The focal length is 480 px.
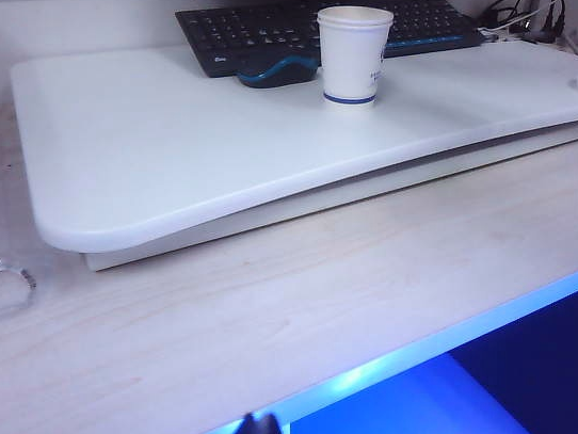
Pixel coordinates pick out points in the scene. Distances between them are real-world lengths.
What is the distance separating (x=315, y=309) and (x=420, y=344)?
7.5cm

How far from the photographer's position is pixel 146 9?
714 mm

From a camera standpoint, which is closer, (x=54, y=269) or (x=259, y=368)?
(x=259, y=368)

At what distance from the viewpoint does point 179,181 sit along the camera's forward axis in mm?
372

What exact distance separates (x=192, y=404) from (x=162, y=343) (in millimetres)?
52

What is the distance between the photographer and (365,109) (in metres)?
0.50

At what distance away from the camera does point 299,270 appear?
1.232 ft

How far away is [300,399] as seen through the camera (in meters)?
0.28

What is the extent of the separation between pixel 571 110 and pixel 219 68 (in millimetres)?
402

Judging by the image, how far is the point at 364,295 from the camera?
35.3cm

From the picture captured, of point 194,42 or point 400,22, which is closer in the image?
point 194,42

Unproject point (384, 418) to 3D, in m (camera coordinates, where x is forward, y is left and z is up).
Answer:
(0.958, -0.192, -0.406)

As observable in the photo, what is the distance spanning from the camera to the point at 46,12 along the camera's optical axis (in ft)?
2.18

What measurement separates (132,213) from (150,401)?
12.6cm

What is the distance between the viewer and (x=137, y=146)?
1.387ft

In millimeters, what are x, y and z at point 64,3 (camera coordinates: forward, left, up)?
(668, 297, 283)

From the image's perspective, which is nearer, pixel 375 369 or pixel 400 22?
pixel 375 369

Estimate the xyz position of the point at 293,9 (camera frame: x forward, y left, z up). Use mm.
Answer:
(678, -7, 286)

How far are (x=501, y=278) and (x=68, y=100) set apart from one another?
0.45m

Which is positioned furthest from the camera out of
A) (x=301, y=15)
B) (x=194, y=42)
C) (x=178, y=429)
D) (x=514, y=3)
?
(x=514, y=3)

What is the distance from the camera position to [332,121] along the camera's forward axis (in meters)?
0.48

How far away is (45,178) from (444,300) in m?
0.31

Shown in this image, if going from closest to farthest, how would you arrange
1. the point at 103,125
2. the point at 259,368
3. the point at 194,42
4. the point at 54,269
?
the point at 259,368
the point at 54,269
the point at 103,125
the point at 194,42
